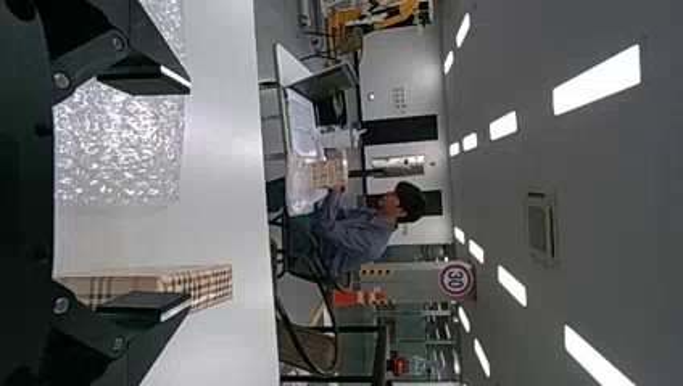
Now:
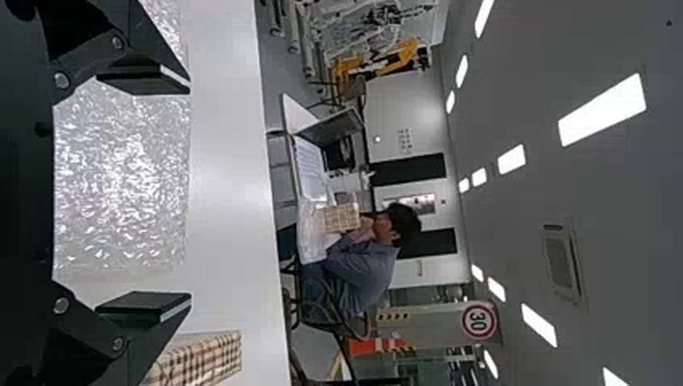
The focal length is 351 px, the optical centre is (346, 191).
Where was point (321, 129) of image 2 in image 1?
[314, 83]
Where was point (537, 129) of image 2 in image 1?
[531, 97]
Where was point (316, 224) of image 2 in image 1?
[304, 178]
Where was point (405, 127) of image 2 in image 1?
[400, 86]
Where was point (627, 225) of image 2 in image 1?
[605, 197]
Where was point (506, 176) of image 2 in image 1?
[497, 142]
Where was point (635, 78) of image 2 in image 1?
[634, 49]
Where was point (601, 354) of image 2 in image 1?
[565, 313]
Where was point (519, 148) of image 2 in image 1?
[512, 115]
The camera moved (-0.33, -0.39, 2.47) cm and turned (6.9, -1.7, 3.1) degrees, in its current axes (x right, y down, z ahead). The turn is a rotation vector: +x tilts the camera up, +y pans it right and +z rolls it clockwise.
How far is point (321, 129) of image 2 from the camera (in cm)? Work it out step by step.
Same point in image 1: (314, 83)
Lens distortion: small
Corrected for the turn = (314, 83) rotated by (-6.9, 1.7, -3.1) degrees = (321, 130)
Shift in y = 130 − 129 = 1 px, too small to triangulate
Depth ≈ 130.7 cm
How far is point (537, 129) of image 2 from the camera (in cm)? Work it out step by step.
Same point in image 1: (531, 97)
Lens distortion: small
Corrected for the turn = (531, 97) rotated by (-6.9, 1.7, -3.1) degrees = (535, 130)
Shift in x = 535 − 537 = -2 px, too small to triangulate
Depth ≈ 412.3 cm
